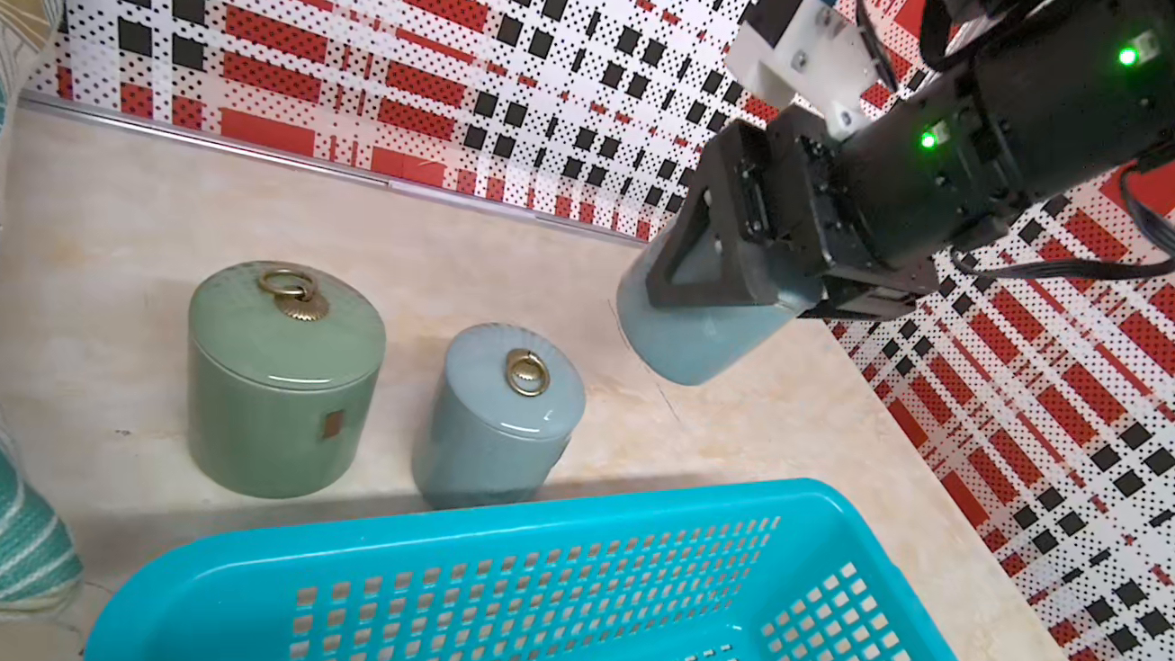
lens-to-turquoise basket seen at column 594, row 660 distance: 13.4 in
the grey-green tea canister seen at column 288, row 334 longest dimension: 4.3 in
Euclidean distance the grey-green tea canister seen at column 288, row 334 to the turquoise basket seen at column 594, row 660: 8.7 in
